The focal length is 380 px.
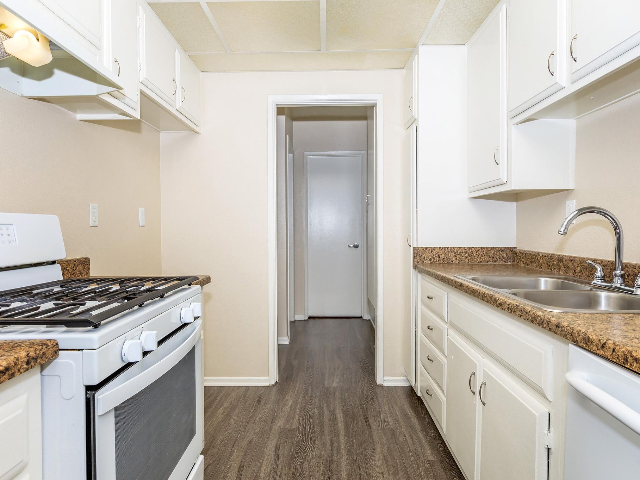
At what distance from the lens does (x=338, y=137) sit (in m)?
4.46

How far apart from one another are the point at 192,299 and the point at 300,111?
9.63ft

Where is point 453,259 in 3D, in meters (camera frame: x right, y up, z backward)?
(0.83, -0.12, -2.34)

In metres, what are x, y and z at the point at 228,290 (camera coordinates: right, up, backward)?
(-0.66, -0.36, -2.75)

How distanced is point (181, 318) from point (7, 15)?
3.32 ft

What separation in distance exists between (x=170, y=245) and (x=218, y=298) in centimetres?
52

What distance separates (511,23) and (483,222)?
3.63ft

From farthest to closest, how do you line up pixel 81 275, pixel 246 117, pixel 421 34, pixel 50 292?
1. pixel 246 117
2. pixel 421 34
3. pixel 81 275
4. pixel 50 292

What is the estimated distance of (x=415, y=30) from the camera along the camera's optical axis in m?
2.11

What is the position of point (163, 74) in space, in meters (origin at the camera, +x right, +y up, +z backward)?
(-0.85, 0.90, -2.04)

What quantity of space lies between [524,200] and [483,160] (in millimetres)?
432

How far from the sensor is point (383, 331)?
270 cm

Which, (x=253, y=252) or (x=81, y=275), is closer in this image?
(x=81, y=275)

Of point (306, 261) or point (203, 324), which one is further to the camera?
point (306, 261)

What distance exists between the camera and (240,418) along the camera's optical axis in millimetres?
2272

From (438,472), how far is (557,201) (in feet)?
4.72

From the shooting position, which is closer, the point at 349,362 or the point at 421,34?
the point at 421,34

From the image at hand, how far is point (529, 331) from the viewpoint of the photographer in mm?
1090

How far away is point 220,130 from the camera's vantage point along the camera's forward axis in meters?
2.70

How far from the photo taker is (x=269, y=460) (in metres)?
1.86

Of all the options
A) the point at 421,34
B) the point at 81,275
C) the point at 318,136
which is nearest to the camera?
the point at 81,275

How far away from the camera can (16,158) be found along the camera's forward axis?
1.44 meters

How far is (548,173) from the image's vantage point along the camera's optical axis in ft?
5.86
